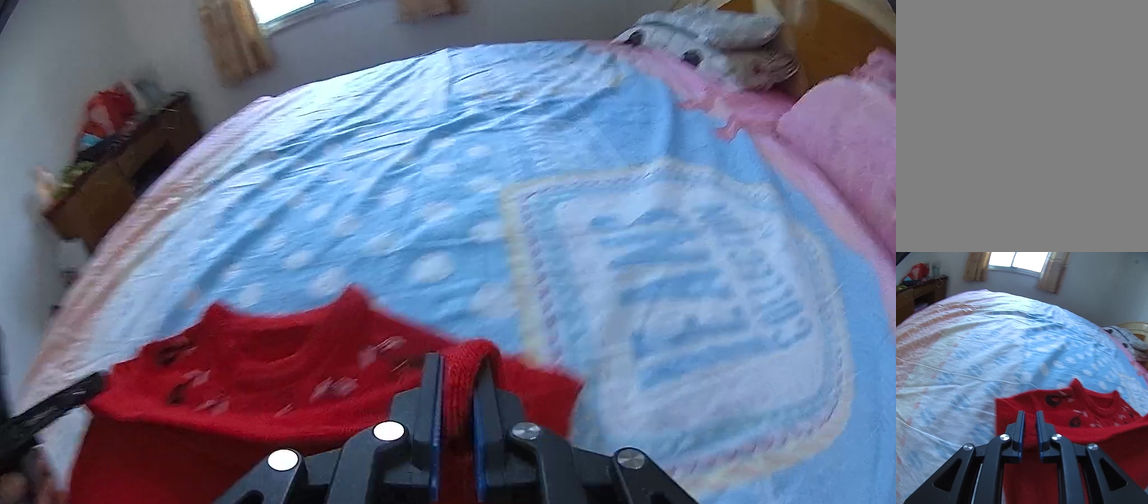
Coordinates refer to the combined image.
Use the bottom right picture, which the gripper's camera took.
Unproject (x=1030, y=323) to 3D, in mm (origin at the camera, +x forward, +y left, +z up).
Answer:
(405, -28, 202)

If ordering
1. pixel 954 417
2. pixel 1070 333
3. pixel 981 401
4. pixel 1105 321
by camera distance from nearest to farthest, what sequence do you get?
pixel 954 417 < pixel 981 401 < pixel 1070 333 < pixel 1105 321

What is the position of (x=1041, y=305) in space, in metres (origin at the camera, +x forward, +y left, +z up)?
(0.793, -0.143, 0.569)

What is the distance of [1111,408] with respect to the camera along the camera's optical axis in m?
0.205

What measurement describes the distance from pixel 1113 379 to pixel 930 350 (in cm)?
51.4

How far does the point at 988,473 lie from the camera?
4.2 centimetres

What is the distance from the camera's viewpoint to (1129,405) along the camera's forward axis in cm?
22.4

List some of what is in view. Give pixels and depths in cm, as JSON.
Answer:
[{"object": "bedsheet", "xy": [993, 349], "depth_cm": 24.8}, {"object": "bed", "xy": [974, 353], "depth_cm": 22.9}]

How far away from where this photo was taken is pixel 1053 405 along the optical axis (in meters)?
0.181

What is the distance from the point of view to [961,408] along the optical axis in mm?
147

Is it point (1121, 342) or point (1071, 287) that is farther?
point (1071, 287)

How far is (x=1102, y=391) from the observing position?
0.801ft

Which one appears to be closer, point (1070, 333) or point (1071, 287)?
point (1070, 333)

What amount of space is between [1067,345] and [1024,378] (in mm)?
242

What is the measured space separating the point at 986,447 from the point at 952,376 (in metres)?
0.158

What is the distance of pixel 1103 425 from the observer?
0.567 ft

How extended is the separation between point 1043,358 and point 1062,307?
71.72 inches

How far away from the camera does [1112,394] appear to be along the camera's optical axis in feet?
0.775
